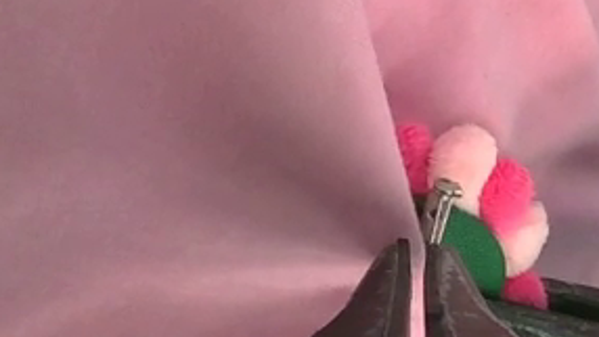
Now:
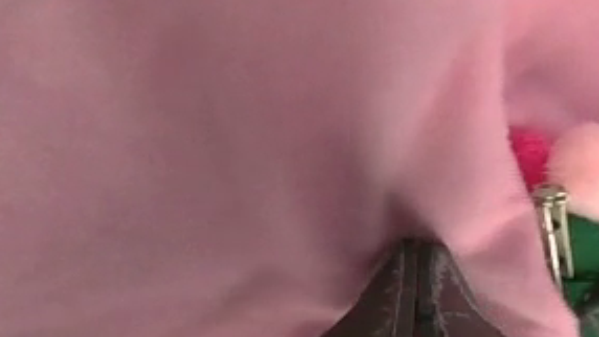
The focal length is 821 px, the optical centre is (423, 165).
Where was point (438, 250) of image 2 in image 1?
moved
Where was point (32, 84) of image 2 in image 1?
out of view
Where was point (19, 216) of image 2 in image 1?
out of view
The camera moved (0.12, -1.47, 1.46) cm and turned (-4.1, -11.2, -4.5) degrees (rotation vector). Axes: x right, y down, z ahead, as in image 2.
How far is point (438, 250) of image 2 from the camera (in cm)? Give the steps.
In image 1: it moved, so can't triangulate
Estimated depth ≈ 13.4 cm
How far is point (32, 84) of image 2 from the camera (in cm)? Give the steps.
In image 1: out of view, so can't triangulate
Estimated depth ≈ 10.1 cm
